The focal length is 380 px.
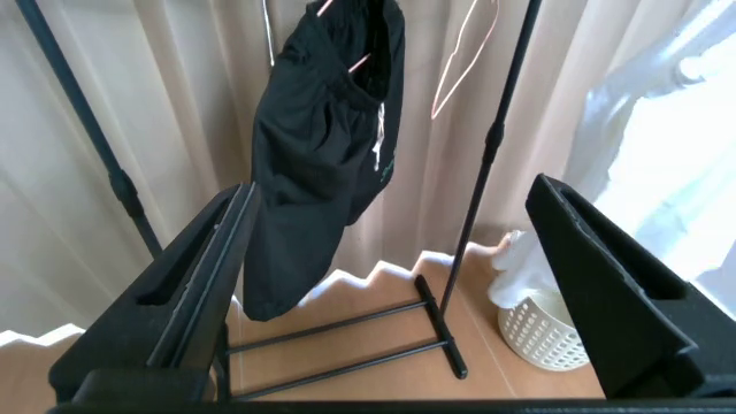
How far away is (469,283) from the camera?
1.544 metres

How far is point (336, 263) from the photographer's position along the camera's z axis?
148.0 cm

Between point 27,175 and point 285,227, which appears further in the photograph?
point 27,175

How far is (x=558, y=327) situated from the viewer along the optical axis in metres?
1.073

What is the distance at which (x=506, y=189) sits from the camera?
4.647 feet

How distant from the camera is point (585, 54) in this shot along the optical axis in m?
1.081

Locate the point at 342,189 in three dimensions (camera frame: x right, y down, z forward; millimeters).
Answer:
(-38, -30, 675)

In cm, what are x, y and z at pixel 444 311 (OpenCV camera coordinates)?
(28.4, 36.8, 133.0)

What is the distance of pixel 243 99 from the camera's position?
2.979 feet

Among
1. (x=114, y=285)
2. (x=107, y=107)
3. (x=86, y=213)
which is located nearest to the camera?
(x=107, y=107)

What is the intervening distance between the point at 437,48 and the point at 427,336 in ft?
3.173

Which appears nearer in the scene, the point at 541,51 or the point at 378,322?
the point at 541,51

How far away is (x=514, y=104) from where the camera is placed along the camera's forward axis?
1149 millimetres

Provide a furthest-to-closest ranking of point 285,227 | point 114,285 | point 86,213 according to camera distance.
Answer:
point 114,285
point 86,213
point 285,227

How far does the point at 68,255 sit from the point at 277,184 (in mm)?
894

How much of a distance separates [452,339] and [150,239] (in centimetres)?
102.0

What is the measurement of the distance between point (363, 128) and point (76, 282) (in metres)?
1.087

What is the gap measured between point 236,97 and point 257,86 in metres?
0.059

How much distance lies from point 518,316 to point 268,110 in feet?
3.440

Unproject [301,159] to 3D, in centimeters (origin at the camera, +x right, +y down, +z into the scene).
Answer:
(-9.0, -6.9, 55.7)

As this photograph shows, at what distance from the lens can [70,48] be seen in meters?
0.729

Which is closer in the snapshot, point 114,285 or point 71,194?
point 71,194

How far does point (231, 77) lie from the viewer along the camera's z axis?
2.860 feet
